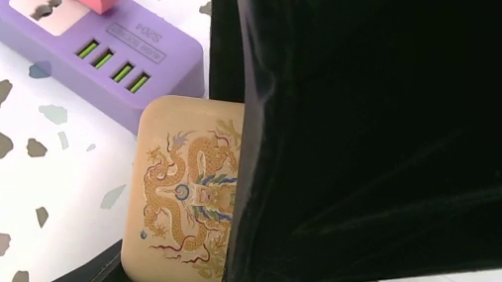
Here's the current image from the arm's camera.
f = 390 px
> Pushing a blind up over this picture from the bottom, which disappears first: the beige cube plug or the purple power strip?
the beige cube plug
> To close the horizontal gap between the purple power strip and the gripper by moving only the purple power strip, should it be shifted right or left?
right
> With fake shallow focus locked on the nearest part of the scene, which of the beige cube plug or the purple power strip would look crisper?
the beige cube plug
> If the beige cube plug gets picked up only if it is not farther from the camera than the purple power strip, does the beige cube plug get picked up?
yes
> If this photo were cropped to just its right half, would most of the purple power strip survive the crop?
no
